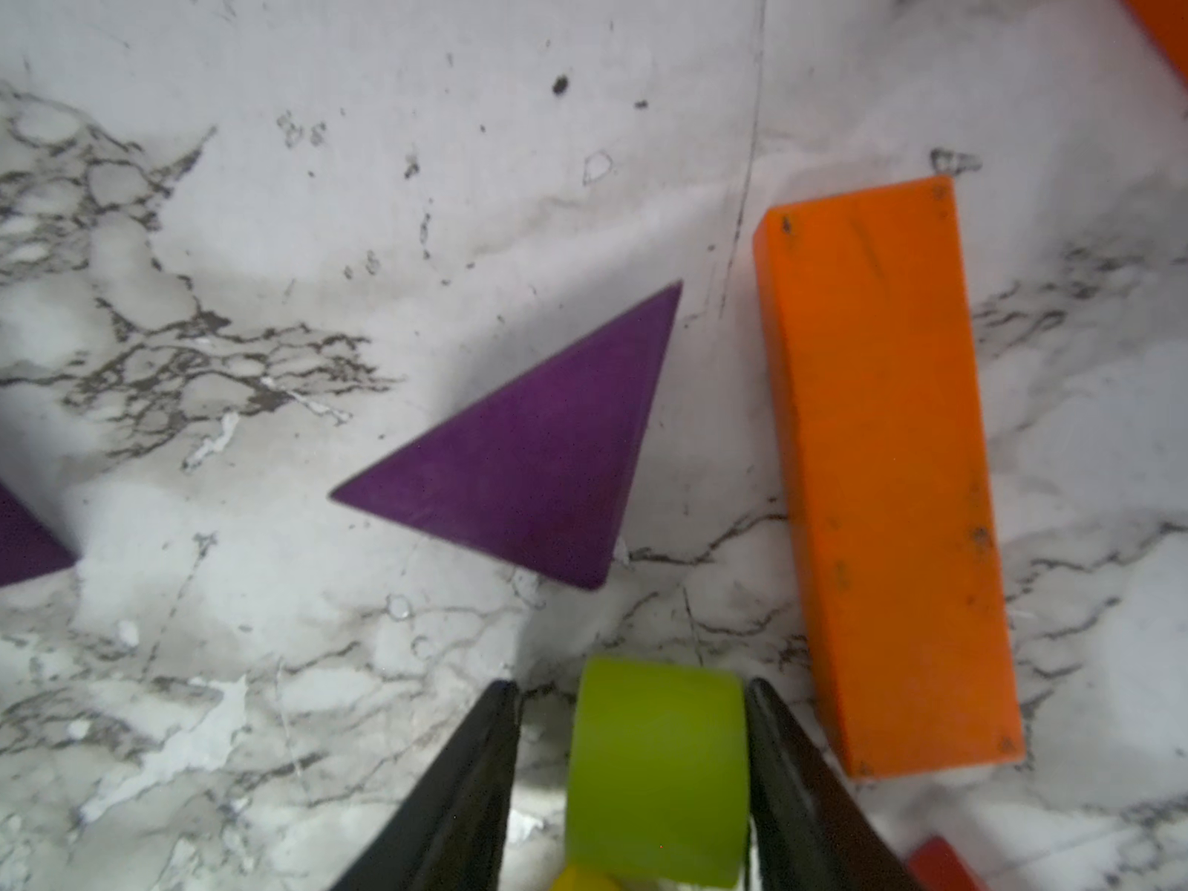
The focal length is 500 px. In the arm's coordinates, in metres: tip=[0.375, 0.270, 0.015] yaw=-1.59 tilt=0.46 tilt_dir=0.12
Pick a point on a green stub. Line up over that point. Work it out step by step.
Green stub: at (659, 772)
Going straight down, the gripper lands at: (633, 718)
Offset right in the image ≈ 0.005 m
Offset up in the image ≈ 0.001 m
Image right, in the arm's axes = (cos(yaw), sin(yaw)) = (cos(-1.59), sin(-1.59)) = (-0.019, -1.000)
Image up, in the arm's axes = (-sin(yaw), cos(yaw)) = (1.000, -0.019)
Move = offset right · image right + offset up · image up = 0.005 · (-0.019, -1.000) + 0.001 · (1.000, -0.019) = (0.001, -0.005) m
Goal = tip + move = (0.375, 0.270) + (0.001, -0.005) = (0.376, 0.265) m
Distance to move = √(0.001² + (-0.005)²) = 0.005 m
Lined up before moving (within 0.02 m)? 0.005 < 0.02, so yes
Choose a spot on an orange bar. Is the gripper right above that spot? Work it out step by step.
Orange bar: at (890, 478)
Going straight down, the gripper lands at: (633, 718)
Offset right in the image ≈ 0.041 m
Offset up in the image ≈ 0.044 m
Image right, in the arm's axes = (cos(yaw), sin(yaw)) = (cos(-1.59), sin(-1.59)) = (-0.019, -1.000)
Image up, in the arm's axes = (-sin(yaw), cos(yaw)) = (1.000, -0.019)
Move = offset right · image right + offset up · image up = 0.041 · (-0.019, -1.000) + 0.044 · (1.000, -0.019) = (0.043, -0.042) m
Goal = tip + move = (0.375, 0.270) + (0.043, -0.042) = (0.418, 0.228) m
Distance to move = √(0.043² + (-0.042)²) = 0.060 m
Lined up (within 0.02 m)? 0.060 ≥ 0.02, so no
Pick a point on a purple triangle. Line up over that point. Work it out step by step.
Purple triangle: at (535, 454)
Going straight down, the gripper lands at: (633, 718)
Offset right in the image ≈ -0.012 m
Offset up in the image ≈ 0.048 m
Image right, in the arm's axes = (cos(yaw), sin(yaw)) = (cos(-1.59), sin(-1.59)) = (-0.019, -1.000)
Image up, in the arm's axes = (-sin(yaw), cos(yaw)) = (1.000, -0.019)
Move = offset right · image right + offset up · image up = -0.012 · (-0.019, -1.000) + 0.048 · (1.000, -0.019) = (0.048, 0.011) m
Goal = tip + move = (0.375, 0.270) + (0.048, 0.011) = (0.423, 0.281) m
Distance to move = √(0.048² + 0.011²) = 0.049 m
Lined up before moving (within 0.02 m)? 0.049 ≥ 0.02, so no
